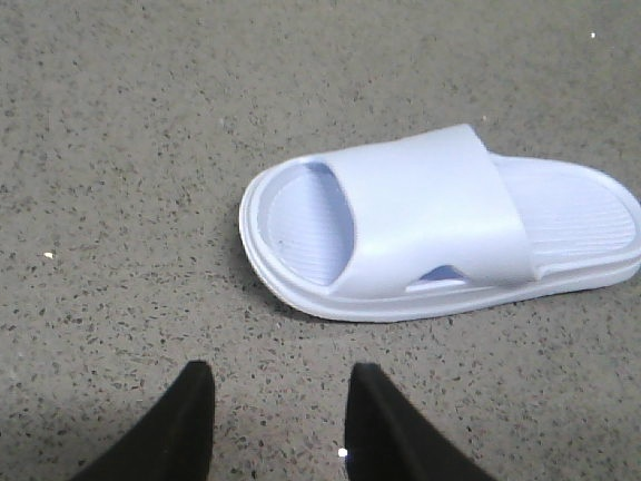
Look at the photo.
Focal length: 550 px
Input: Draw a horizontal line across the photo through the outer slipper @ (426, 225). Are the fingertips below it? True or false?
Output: True.
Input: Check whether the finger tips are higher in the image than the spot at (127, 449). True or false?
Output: True.
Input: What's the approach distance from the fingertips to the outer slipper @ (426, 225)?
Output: 13.6 centimetres.
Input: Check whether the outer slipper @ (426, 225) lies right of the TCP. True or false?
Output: True.
